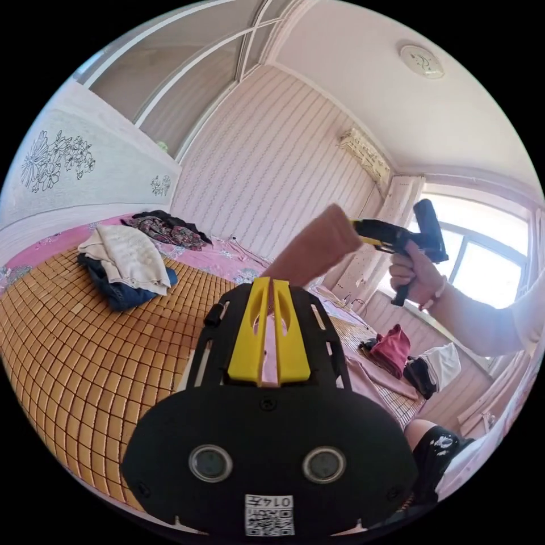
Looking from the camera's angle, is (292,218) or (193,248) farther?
(292,218)

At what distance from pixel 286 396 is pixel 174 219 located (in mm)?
1201

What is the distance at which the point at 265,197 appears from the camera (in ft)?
5.01

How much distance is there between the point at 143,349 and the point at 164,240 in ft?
2.18

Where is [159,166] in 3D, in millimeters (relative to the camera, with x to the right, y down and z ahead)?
(-794, -757, 753)

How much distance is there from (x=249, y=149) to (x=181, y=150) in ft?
2.19

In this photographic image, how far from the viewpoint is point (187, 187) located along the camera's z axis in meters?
1.27

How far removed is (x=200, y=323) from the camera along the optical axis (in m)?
0.37

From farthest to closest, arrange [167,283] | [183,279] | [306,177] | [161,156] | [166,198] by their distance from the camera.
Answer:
[306,177] > [166,198] > [161,156] > [183,279] > [167,283]

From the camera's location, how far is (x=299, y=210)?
66.00 inches

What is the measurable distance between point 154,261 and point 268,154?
5.150 ft

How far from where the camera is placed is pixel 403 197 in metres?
1.57

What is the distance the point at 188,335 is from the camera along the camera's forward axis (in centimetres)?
31.6

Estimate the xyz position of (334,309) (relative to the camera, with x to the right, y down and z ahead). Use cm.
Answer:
(46.6, 25.2, 118.9)

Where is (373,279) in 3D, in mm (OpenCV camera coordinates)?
(1176, 18, 1708)

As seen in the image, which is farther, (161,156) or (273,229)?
(273,229)

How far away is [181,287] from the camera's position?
46.4 centimetres

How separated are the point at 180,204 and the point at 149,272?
1.34 m

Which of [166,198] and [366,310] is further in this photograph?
[366,310]

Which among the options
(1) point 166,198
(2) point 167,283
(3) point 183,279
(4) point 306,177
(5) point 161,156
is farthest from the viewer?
(4) point 306,177

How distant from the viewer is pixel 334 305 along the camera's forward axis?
1.30 meters

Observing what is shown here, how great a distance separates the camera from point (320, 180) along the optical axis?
5.184 feet
